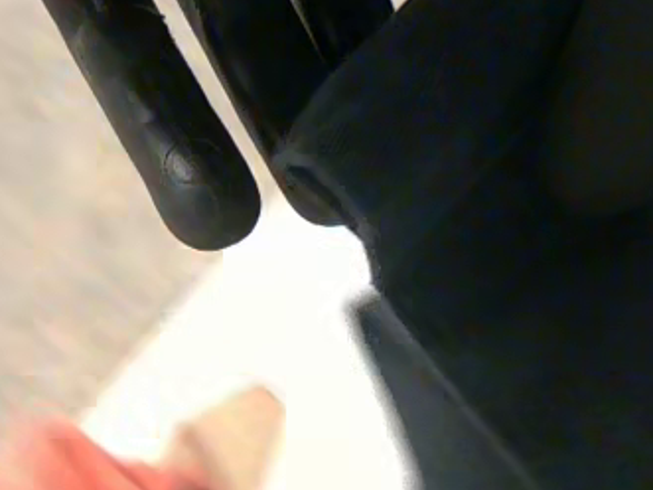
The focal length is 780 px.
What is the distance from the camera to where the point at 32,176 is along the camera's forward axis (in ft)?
2.034

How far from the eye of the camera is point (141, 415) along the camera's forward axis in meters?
0.579

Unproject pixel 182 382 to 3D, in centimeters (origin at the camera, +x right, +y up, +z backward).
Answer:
(-9.8, -9.5, -55.5)

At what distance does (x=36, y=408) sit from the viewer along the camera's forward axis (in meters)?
0.655

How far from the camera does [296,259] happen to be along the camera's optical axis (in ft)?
1.797

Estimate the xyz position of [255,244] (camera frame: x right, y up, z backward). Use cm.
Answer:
(-5.8, 0.1, -66.5)

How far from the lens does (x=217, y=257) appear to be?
0.671 m

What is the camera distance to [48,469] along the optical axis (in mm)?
287

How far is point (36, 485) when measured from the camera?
280 millimetres

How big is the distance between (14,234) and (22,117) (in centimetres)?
9.0

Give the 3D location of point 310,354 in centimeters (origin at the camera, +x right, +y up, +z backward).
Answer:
(-0.7, -5.8, -41.8)

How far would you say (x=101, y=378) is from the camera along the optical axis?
665 millimetres

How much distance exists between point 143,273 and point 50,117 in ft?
0.464

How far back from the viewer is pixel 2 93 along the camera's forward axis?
23.75 inches
